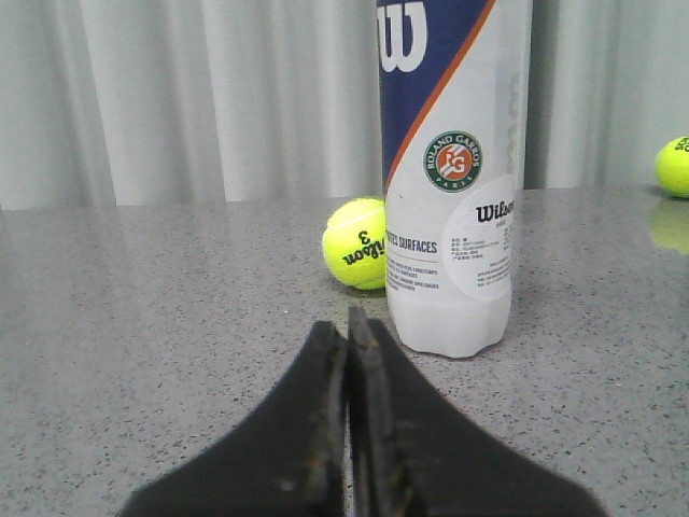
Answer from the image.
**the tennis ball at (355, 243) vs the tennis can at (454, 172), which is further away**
tennis ball

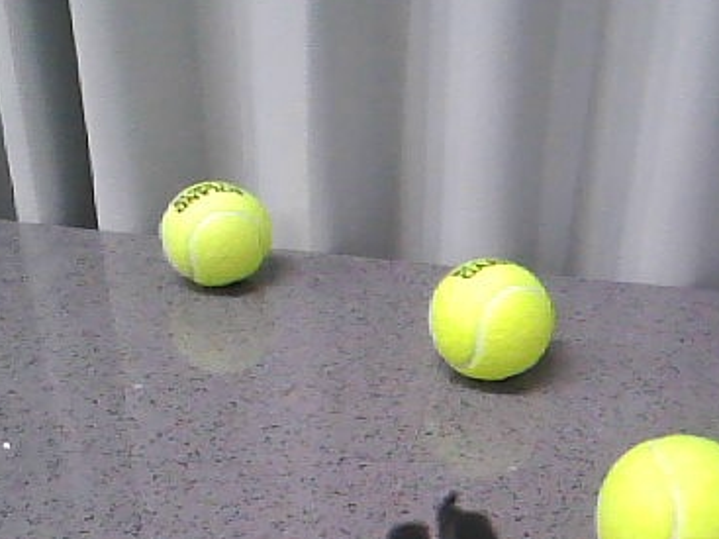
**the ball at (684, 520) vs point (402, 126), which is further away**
point (402, 126)

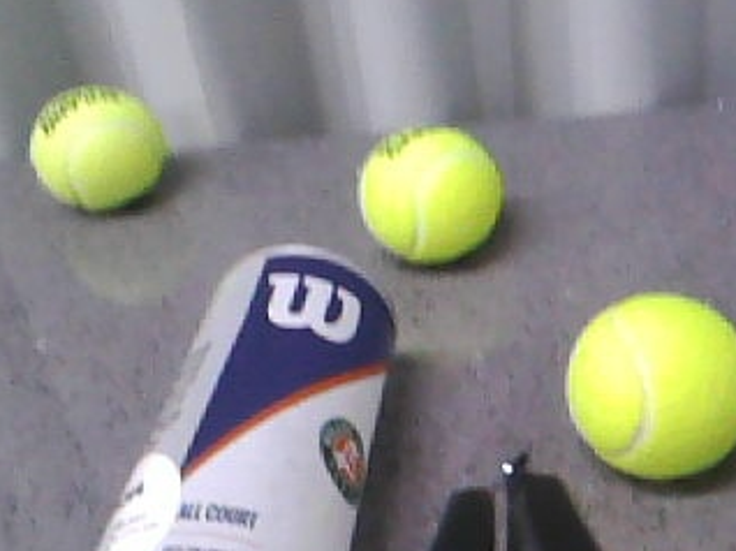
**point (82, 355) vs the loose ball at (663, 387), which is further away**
point (82, 355)

